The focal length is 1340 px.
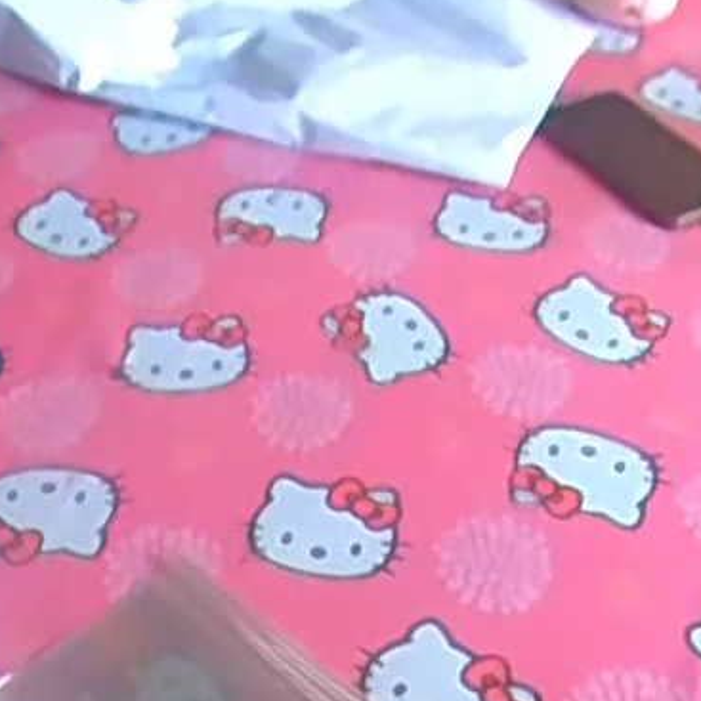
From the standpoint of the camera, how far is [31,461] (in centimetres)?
78.3

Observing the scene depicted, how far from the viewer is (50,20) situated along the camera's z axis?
1.110 m

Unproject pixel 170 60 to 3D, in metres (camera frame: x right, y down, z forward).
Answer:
(-0.149, -0.241, 1.112)

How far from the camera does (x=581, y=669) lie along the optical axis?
0.692m

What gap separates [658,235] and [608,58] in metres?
0.292

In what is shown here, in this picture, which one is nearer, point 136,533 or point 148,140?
point 136,533

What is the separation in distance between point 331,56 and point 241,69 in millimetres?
75

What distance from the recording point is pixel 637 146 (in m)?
1.125

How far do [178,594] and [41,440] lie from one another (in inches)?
5.93

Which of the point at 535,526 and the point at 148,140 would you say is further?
the point at 148,140

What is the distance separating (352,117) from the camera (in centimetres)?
103.6

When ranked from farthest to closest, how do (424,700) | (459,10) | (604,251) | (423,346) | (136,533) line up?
(459,10)
(604,251)
(423,346)
(136,533)
(424,700)

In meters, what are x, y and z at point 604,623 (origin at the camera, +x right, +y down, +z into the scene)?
(0.133, 0.144, 0.718)

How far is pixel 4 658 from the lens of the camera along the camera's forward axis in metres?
0.680

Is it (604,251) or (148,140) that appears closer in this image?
(604,251)

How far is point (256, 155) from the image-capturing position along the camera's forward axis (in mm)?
1048

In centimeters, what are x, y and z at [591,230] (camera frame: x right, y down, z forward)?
(17.3, -8.7, 99.0)

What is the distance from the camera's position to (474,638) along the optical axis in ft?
2.294

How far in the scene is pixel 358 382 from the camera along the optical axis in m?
0.850

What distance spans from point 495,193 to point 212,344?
26.9 cm

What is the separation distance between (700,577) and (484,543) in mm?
117

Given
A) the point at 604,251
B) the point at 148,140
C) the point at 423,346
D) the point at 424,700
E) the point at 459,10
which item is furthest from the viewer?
the point at 459,10

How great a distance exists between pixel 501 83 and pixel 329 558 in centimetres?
50.3
